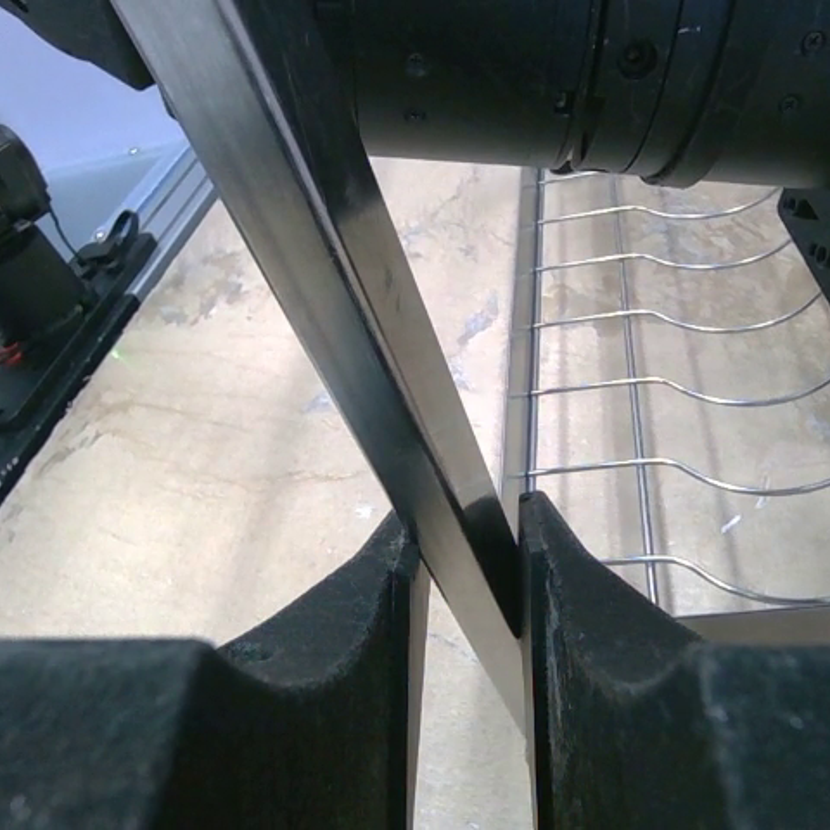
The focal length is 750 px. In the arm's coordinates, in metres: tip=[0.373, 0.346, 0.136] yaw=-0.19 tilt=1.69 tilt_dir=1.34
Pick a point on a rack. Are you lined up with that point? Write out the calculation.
Rack: at (668, 303)
Where the gripper would land if lowered straight down: (590, 752)
Error right in the picture ≈ 0.062 m
Error up in the picture ≈ 0.207 m
Picture right, in the arm's axes = (cos(yaw), sin(yaw)) = (cos(-0.19), sin(-0.19)) = (0.982, -0.189)
Picture up, in the arm's axes = (-sin(yaw), cos(yaw)) = (0.189, 0.982)
Move = error right · picture right + error up · picture up = 0.062 · (0.982, -0.189) + 0.207 · (0.189, 0.982) = (0.100, 0.192) m
Goal = tip + move = (0.373, 0.346) + (0.100, 0.192) = (0.473, 0.538) m
Length of the move = √(0.100² + 0.192²) = 0.216 m
Lined up (within 0.02 m)? 0.216 ≥ 0.02, so no
